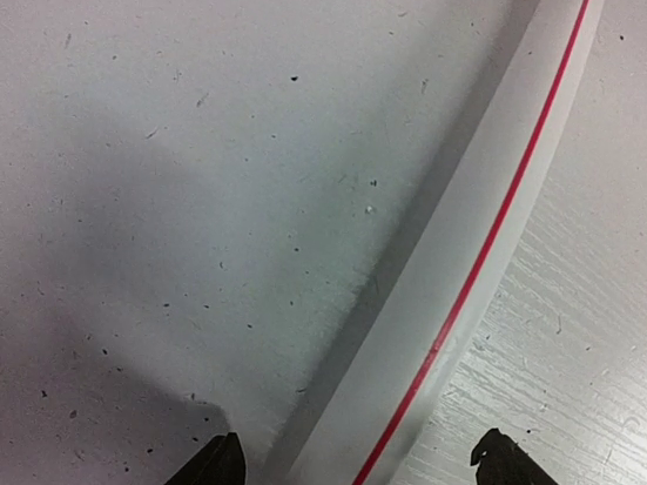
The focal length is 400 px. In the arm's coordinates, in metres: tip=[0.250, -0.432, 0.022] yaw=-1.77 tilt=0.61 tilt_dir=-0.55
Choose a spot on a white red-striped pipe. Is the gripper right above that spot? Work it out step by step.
White red-striped pipe: at (366, 430)
Spot straight below the gripper: (352, 432)
Gap right in the image ≈ 0.004 m
Gap up in the image ≈ 0.000 m
Image right, in the arm's axes = (cos(yaw), sin(yaw)) = (cos(-1.77), sin(-1.77)) = (-0.198, -0.980)
Image up, in the arm's axes = (-sin(yaw), cos(yaw)) = (0.980, -0.198)
Move = gap right × image right + gap up × image up = 0.004 × (-0.198, -0.980) + 0.000 × (0.980, -0.198) = (-0.001, -0.004) m
New position = tip + move = (0.250, -0.432) + (-0.001, -0.004) = (0.249, -0.436) m
Length of the move = √((-0.001)² + (-0.004)²) = 0.004 m
Lined up (within 0.02 m)? 0.004 < 0.02, so yes
